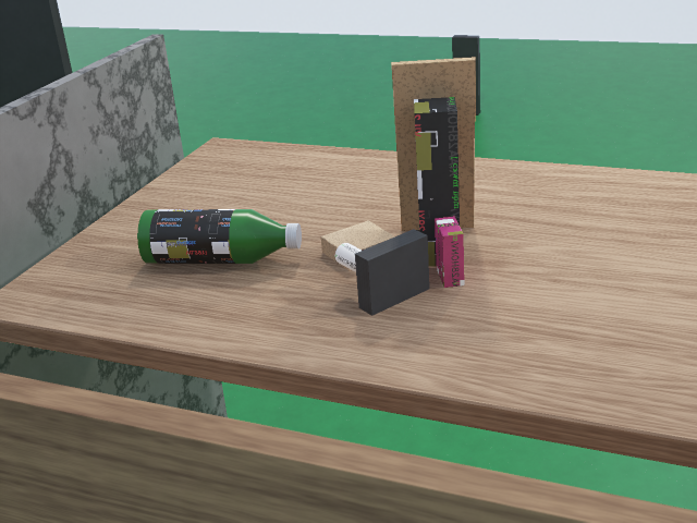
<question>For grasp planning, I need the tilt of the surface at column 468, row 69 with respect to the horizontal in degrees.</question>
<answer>75 degrees</answer>
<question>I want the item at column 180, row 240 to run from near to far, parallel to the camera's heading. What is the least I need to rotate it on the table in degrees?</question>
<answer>79 degrees</answer>
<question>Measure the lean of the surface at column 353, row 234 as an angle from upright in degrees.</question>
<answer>90 degrees</answer>
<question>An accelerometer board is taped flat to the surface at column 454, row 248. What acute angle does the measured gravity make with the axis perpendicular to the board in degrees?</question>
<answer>90 degrees</answer>
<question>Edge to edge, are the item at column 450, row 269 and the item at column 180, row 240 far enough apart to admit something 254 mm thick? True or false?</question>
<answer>false</answer>
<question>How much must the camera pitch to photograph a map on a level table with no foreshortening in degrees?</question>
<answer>62 degrees</answer>
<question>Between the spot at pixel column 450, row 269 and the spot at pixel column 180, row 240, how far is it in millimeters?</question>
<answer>316 mm</answer>
